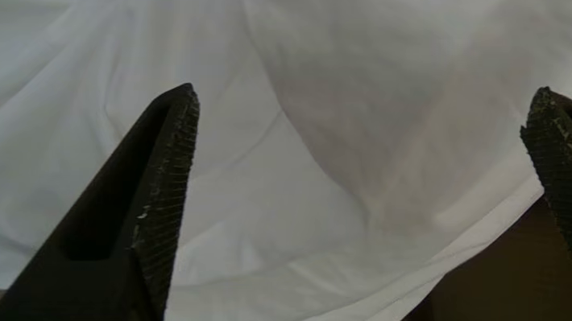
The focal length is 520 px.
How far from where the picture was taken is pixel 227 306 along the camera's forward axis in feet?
0.964

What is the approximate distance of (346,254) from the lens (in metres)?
0.269

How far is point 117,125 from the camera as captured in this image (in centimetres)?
28.8

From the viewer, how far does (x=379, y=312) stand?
33.9 centimetres

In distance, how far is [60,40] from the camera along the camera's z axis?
284mm

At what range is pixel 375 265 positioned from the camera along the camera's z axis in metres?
0.269

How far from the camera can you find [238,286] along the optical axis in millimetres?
289

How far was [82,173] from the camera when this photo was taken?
31.2 centimetres

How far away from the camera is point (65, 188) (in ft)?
1.058
